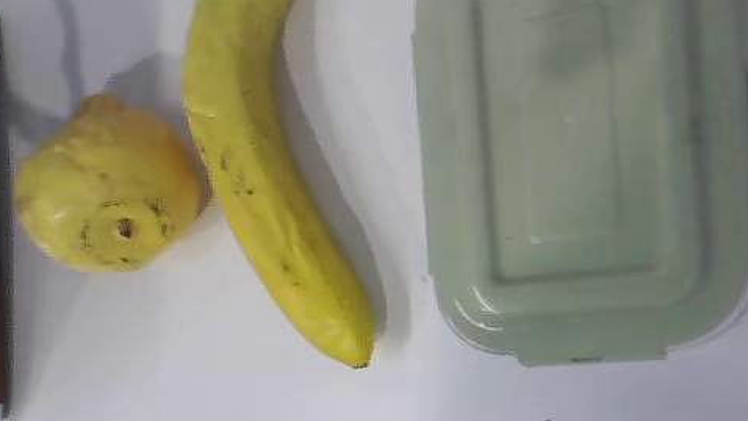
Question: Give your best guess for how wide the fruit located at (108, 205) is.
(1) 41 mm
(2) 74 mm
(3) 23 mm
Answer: (2) 74 mm

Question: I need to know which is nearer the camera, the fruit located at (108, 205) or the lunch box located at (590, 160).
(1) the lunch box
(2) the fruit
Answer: (1) the lunch box

